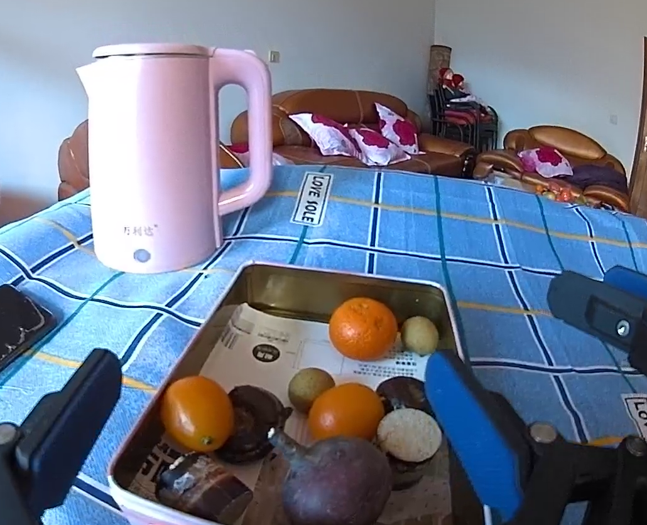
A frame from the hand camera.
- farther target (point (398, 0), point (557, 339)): point (398, 0)
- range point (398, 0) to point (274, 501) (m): 4.391
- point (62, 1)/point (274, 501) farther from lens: point (62, 1)
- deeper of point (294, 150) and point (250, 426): point (294, 150)
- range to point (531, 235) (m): 0.436
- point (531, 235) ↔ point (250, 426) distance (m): 0.412
